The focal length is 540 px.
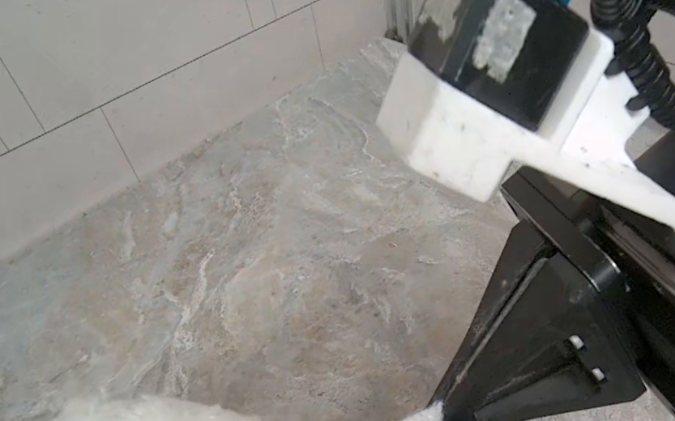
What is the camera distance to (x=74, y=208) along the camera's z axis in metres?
0.692

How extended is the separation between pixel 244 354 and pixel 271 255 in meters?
0.117

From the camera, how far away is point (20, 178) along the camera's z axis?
0.651m

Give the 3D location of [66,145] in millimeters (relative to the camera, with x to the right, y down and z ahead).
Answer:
(-273, -53, 671)

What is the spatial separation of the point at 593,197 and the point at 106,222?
576 millimetres

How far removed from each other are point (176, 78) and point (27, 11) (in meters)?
0.150

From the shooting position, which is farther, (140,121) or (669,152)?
(140,121)

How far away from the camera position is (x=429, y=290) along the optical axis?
19.60 inches

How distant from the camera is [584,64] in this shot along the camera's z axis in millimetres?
124

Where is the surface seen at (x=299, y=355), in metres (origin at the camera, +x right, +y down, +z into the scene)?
(-0.031, 0.118, 0.467)

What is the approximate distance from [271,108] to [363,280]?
1.106 feet

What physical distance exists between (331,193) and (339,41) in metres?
0.327

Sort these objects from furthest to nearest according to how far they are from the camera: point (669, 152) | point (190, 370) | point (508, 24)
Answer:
point (190, 370) > point (669, 152) > point (508, 24)

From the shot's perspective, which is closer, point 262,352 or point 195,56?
point 262,352

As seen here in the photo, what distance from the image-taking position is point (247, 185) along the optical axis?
0.665m

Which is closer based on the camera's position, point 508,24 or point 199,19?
point 508,24

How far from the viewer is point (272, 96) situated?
0.834m

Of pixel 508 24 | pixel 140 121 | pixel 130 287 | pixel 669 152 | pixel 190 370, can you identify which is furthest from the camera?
pixel 140 121

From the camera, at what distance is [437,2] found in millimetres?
133

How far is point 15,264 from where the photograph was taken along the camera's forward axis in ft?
2.036

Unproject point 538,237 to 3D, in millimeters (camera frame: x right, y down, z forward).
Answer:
(69, 8, 181)

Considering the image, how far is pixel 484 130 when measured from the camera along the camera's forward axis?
0.418 ft

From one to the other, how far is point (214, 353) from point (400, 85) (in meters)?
0.393
